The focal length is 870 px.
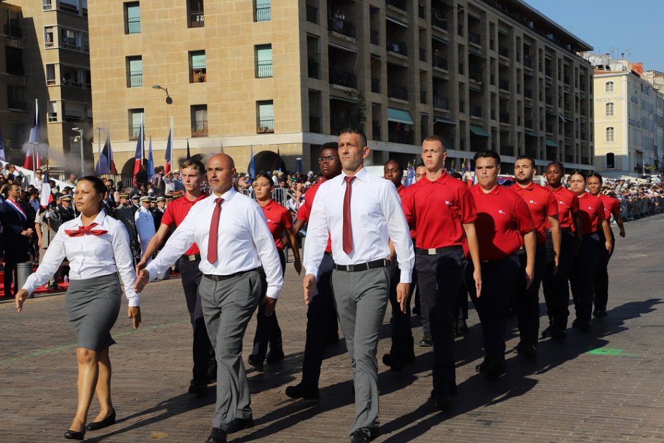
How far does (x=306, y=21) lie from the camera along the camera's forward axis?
41.0 meters

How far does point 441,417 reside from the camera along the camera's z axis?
251 inches

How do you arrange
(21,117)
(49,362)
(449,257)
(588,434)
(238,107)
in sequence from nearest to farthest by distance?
(588,434) < (449,257) < (49,362) < (238,107) < (21,117)

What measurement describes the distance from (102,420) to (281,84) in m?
35.4

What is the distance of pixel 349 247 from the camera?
5.83 m

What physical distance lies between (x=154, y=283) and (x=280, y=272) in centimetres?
1219

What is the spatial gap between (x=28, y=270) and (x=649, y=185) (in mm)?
57149

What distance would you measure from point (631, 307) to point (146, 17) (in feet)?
116

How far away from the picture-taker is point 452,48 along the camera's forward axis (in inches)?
2295

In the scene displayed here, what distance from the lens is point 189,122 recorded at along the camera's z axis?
140ft

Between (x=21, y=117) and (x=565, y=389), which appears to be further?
(x=21, y=117)

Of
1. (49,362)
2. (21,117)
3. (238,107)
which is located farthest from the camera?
(21,117)

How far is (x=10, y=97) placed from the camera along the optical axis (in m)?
51.9

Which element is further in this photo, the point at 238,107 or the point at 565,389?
the point at 238,107

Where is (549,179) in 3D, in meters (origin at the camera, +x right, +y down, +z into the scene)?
(2.53, -0.48, 10.12)

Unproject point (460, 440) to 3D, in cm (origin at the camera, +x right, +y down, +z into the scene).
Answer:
(84, 144, 575)

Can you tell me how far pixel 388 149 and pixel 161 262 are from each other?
4302cm

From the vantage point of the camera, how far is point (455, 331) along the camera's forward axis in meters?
10.1

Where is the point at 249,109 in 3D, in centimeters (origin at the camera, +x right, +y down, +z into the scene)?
(-395, -533, 4166)

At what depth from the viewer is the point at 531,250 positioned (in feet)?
26.5

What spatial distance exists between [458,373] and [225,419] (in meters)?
2.88

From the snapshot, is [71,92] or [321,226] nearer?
[321,226]

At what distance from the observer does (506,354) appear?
8883 millimetres
